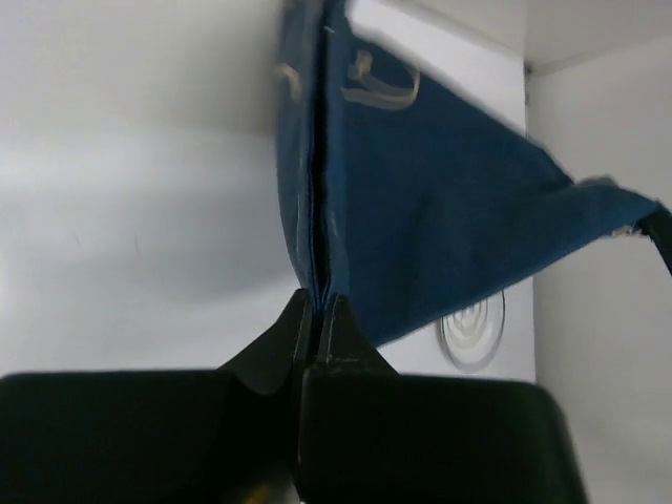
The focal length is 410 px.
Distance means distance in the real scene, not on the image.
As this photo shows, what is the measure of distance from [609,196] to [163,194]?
0.407 meters

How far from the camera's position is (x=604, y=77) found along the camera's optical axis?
779 millimetres

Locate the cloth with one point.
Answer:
[420,210]

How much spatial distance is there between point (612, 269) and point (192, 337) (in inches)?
30.55

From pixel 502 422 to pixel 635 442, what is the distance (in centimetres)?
98.9

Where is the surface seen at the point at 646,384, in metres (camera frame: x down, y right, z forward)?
(0.239, 0.575, 0.756)

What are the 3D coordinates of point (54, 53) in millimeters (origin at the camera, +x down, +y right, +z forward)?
(-165, -230, 333)

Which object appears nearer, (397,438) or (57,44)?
(397,438)

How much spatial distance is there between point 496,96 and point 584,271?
39.1cm

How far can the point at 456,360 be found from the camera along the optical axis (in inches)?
25.85

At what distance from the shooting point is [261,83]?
17.74 inches

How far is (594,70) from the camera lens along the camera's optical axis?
78.9 cm

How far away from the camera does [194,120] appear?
40.4 cm

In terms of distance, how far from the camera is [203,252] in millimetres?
407

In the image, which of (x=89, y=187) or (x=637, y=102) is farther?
(x=637, y=102)

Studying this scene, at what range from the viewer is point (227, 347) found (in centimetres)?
42.1

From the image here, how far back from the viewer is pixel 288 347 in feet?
0.305
